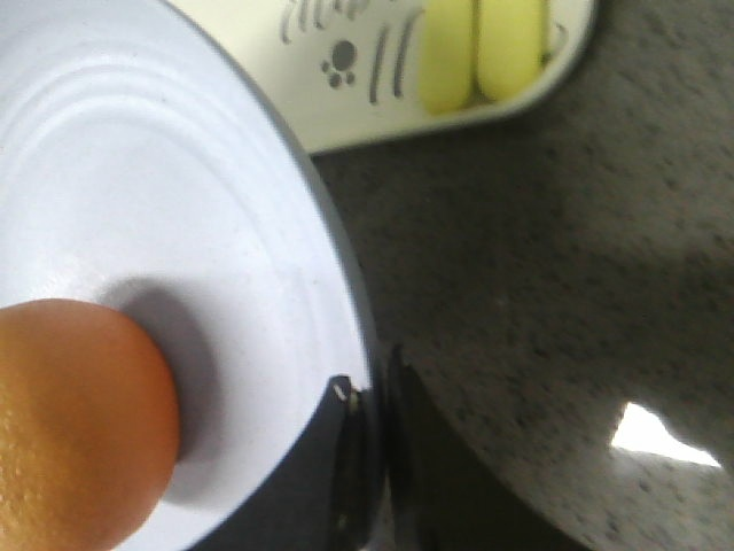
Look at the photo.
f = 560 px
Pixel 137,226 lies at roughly 0.165m from the camera.
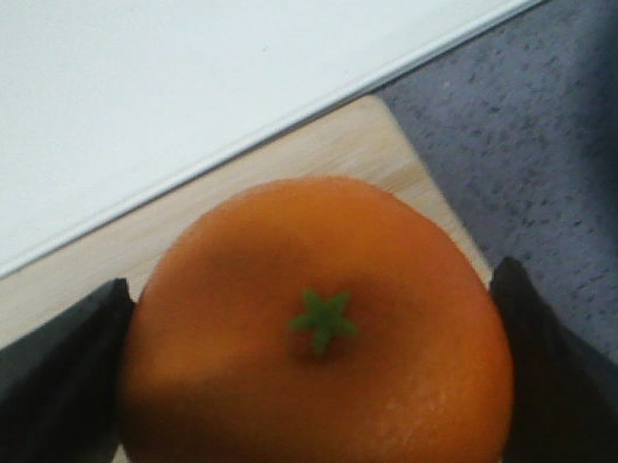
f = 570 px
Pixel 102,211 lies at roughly 0.176m from the camera.
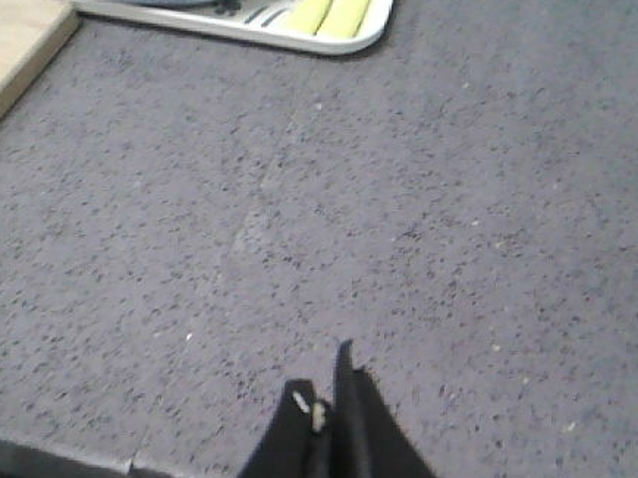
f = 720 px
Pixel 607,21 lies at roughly 0.501m from the camera.
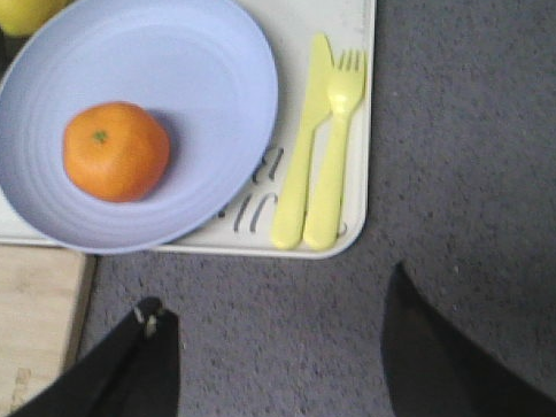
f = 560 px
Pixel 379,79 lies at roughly 0.414m from the camera.
